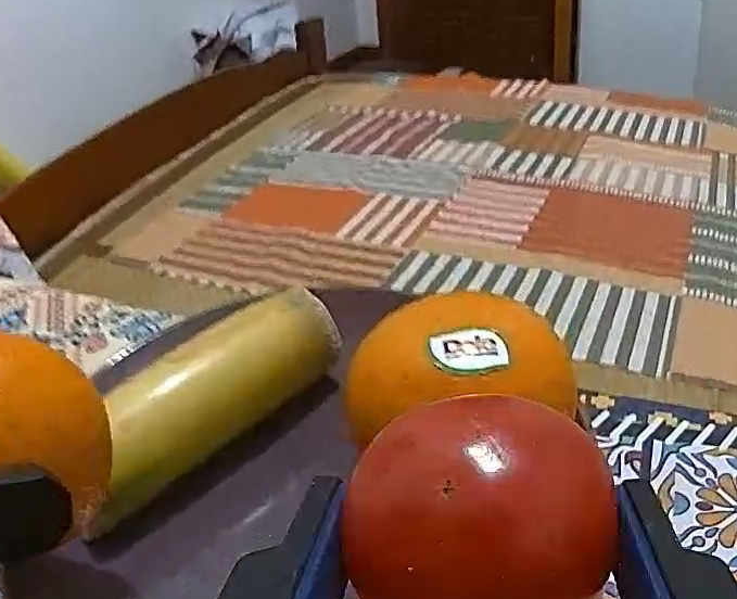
From the camera, how far is the surface at <454, 448>? (Unit: millimetres) Leave out the unit. Answer: 102
So how far is the surface at <16, 236> from the surface at <614, 309>? (Unit: millimetres) Leave out the unit. Answer: 716
What is the depth value of the surface at <511, 13>? (Unit: millimetres) Leave out the unit. Answer: 2493
